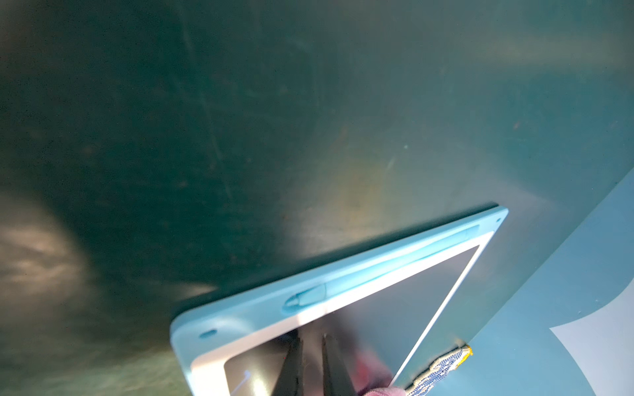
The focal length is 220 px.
Prompt: how far forward must the claw go to be level with the white-framed tablet
In centimeters, please. Digits only.
Response: 2.0

Prompt: In the left-right direction, how far is the white-framed tablet from the fingers (centimeters)?
Response: right: 3.6

